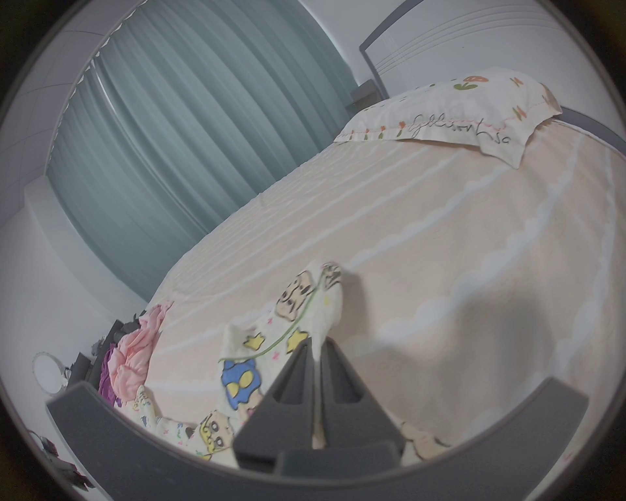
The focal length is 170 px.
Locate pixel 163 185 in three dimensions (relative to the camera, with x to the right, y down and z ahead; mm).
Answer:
(-1228, -539, 1049)

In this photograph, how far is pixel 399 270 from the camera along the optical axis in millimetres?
125

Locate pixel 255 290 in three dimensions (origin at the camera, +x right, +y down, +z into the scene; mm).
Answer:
(-78, 53, 221)

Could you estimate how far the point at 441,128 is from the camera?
197mm

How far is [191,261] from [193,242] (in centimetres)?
81.5

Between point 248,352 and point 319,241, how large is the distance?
5.93 inches

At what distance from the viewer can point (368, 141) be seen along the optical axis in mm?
454

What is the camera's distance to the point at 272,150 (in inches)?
43.16

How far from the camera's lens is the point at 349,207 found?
239mm

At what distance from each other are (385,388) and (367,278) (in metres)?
0.08

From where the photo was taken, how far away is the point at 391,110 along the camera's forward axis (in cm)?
33.3

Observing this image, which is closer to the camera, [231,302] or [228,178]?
[231,302]

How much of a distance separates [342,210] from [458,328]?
206mm

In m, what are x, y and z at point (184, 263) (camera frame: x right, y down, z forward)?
(-0.759, 0.075, 0.844)

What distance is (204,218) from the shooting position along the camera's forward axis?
49.78 inches

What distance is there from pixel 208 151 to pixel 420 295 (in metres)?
1.45

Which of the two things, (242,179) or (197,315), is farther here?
(242,179)

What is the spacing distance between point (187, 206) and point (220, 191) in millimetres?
337

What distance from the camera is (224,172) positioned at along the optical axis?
1111 millimetres

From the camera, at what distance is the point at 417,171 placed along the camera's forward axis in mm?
208

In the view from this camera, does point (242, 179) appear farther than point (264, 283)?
Yes

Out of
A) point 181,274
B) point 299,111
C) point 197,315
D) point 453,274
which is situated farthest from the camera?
point 299,111

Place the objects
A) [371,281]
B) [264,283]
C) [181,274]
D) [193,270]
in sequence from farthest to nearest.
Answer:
[181,274]
[193,270]
[264,283]
[371,281]
